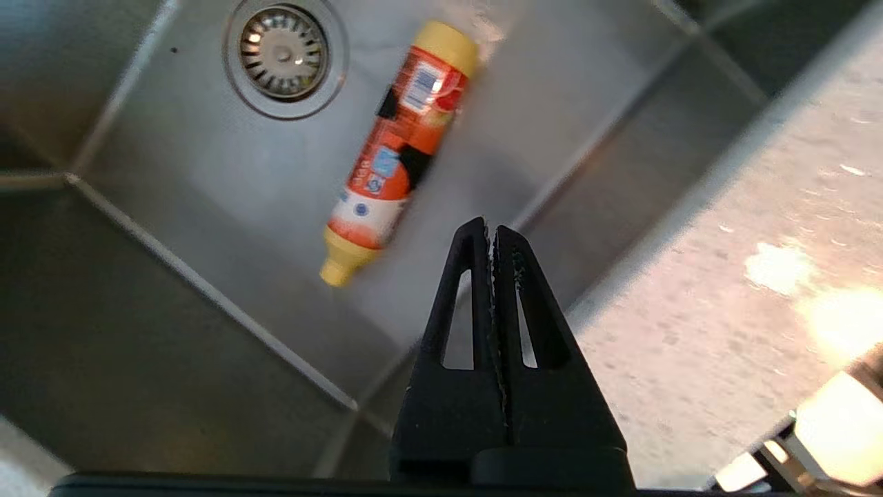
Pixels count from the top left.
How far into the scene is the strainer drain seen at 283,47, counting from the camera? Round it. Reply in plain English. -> From where the picture was taken, the strainer drain seen at 283,47 is about 39 cm away.
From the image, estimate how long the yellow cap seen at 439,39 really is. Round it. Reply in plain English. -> Taking its longest dimension, the yellow cap seen at 439,39 measures about 5 cm.
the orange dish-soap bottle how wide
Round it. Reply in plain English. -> The orange dish-soap bottle is approximately 5 cm in width.
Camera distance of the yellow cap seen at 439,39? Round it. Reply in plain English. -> By my estimate, the yellow cap seen at 439,39 is 34 cm from the camera.
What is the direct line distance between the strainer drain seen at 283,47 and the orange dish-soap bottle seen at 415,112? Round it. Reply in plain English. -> The strainer drain seen at 283,47 and the orange dish-soap bottle seen at 415,112 sit about 15 cm from each other.
